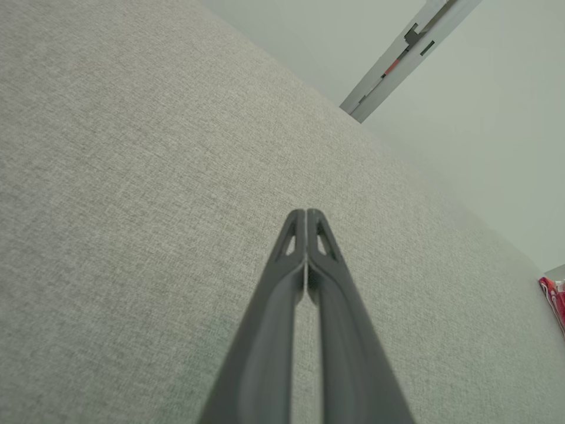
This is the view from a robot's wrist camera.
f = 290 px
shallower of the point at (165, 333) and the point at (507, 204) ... The point at (165, 333).
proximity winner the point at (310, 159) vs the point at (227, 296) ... The point at (227, 296).
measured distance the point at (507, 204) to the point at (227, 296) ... 96.2 cm.
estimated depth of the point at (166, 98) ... 21.1 cm.
